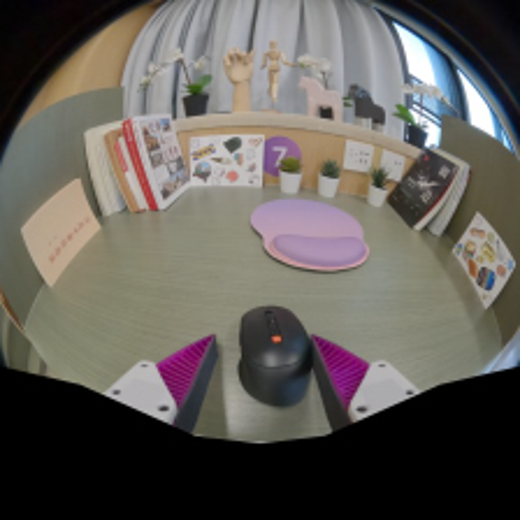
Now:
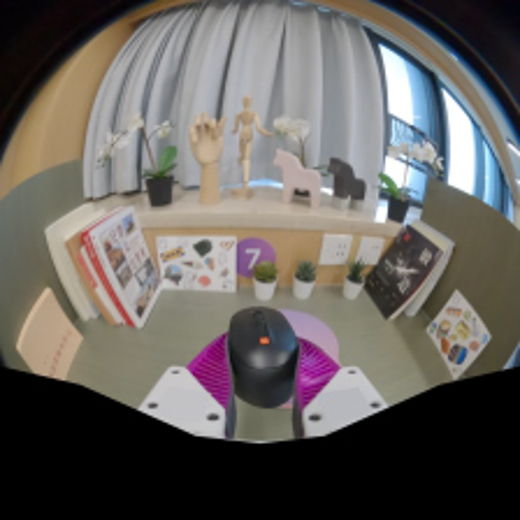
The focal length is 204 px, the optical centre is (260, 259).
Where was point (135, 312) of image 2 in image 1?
[161, 193]
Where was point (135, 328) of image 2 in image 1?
[158, 210]
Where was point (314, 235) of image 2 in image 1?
[337, 140]
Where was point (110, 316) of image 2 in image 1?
[134, 202]
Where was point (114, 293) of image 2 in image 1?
[144, 173]
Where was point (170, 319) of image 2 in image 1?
[194, 203]
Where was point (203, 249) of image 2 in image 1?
[232, 146]
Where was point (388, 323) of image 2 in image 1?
[414, 232]
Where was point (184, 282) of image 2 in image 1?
[212, 177]
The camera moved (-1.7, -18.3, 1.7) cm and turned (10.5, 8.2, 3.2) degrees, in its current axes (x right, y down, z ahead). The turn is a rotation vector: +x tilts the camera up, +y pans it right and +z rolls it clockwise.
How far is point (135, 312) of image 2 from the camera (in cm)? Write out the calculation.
In image 1: (161, 193)
Lens distortion: too large to triangulate
Depth by eye ≈ 38.1 cm
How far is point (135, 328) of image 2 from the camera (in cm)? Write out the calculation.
In image 1: (158, 210)
Lens distortion: too large to triangulate
Depth by eye ≈ 39.0 cm
